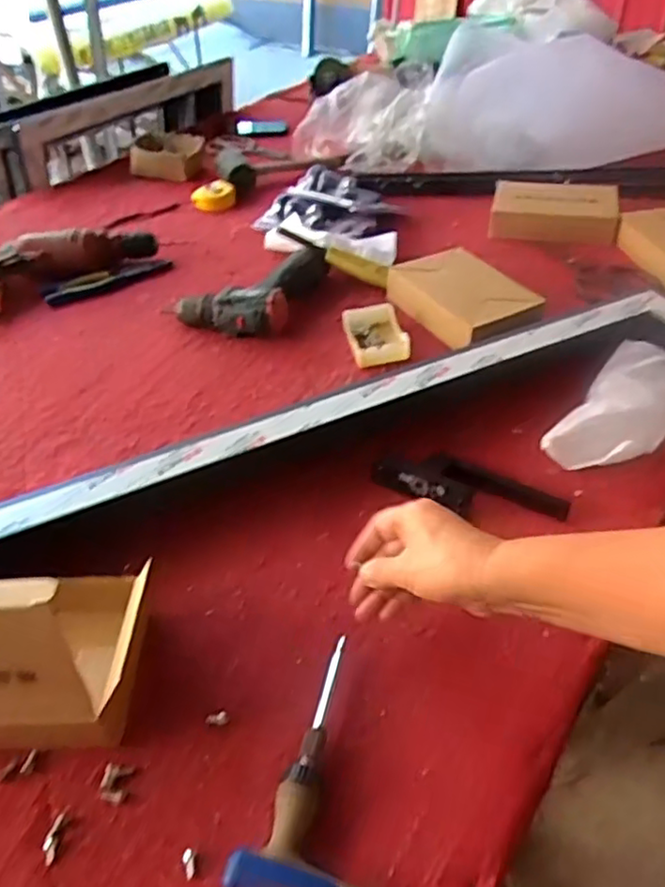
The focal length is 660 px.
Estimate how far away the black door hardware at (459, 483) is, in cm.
62.4
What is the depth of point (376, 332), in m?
0.82
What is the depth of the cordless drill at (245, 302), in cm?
91.4
